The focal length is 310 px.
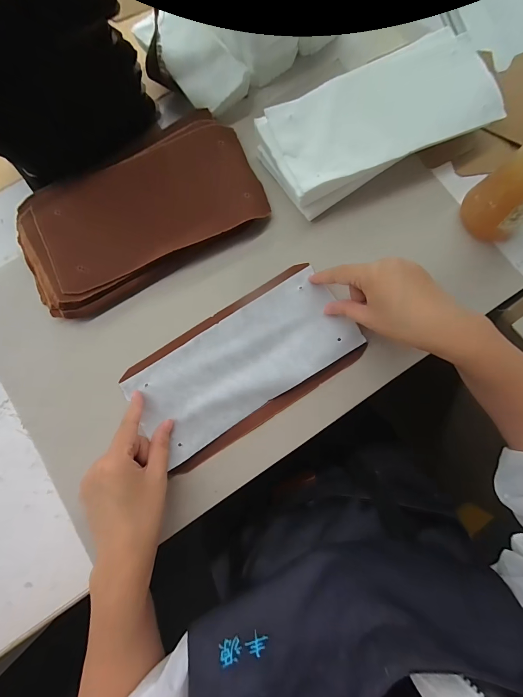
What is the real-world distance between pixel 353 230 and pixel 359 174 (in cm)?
5.8

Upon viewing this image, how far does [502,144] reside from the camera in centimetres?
36.5

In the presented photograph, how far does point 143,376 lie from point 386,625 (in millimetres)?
297

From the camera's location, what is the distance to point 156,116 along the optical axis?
398 mm

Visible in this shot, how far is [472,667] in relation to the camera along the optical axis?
0.179 metres

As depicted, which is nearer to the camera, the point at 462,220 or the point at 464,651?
the point at 464,651

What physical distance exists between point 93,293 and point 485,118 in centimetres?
47.6

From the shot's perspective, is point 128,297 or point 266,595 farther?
point 128,297

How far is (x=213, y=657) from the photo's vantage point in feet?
0.788

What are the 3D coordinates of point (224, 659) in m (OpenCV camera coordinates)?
(-0.028, 0.238, 0.237)

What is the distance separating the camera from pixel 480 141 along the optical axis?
14.70 inches

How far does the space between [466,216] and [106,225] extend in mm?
406

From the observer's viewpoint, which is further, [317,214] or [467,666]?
[317,214]

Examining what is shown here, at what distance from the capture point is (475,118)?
13.37 inches

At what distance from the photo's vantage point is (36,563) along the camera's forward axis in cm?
31.3

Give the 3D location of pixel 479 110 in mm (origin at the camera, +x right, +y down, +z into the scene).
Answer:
(239, -261, 340)

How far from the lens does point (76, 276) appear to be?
33.9 centimetres

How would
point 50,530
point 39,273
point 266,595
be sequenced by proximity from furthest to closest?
1. point 39,273
2. point 50,530
3. point 266,595

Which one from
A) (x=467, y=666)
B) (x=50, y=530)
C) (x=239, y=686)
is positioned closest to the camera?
(x=467, y=666)

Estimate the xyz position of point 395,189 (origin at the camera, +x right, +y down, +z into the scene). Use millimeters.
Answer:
(159, -189, 367)

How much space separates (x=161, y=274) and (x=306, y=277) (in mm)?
169

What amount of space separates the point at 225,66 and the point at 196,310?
11.38 inches

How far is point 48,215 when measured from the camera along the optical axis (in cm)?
34.9
